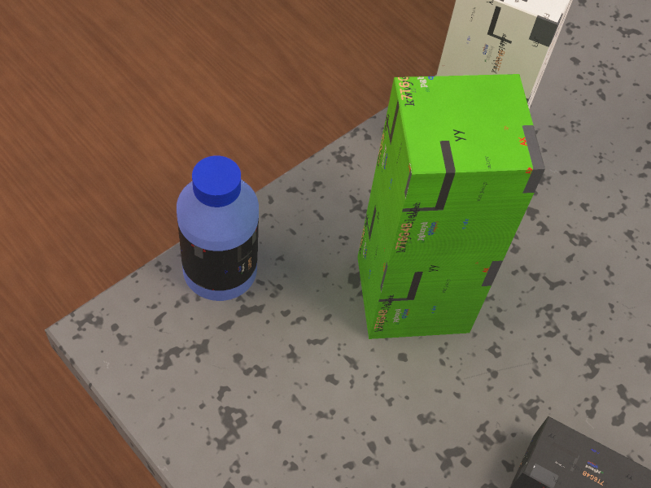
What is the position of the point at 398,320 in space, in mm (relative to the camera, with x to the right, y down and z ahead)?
(49, 51, 641)

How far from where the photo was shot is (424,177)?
499 mm

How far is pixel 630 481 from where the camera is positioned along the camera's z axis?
0.584m

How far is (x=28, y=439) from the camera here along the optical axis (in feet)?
4.225

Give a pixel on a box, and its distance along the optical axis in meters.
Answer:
(445, 201), 0.520 meters

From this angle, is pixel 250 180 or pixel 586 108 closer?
pixel 586 108

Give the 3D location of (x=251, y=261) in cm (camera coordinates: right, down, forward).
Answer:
(-5.1, 1.2, 64.7)

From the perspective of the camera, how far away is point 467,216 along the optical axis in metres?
0.536

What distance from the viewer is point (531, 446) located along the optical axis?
0.609 meters

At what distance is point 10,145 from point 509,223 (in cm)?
117.4

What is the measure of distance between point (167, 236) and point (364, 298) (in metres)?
0.844

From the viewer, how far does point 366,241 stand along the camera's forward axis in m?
0.651

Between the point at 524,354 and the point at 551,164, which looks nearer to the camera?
the point at 524,354

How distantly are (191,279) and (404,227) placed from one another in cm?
18.4

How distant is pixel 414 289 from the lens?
60.5cm

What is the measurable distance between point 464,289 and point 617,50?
0.333 metres

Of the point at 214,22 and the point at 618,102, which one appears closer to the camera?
the point at 618,102

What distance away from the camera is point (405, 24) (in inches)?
68.67
